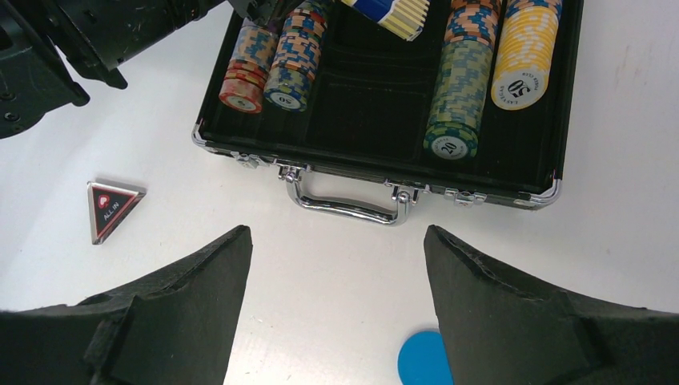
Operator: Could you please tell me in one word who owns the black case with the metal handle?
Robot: Unknown
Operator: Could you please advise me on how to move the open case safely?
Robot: Please close and latch the lid before lifting the case by its handle, so the contents don't spill.
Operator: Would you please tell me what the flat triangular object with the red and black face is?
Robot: It is an "All In" marker used in poker.
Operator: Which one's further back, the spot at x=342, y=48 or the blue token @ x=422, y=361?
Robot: The spot at x=342, y=48
